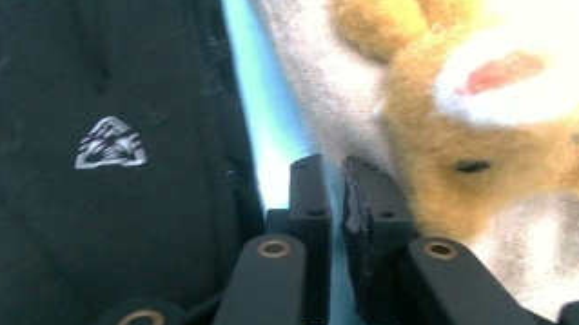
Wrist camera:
### Before I do anything, I need to know how wide the small silver emblem is. Measure in cm.
1.3 centimetres

### How far is the small silver emblem from me, looking through this camera? Measure in cm.
9.3 centimetres

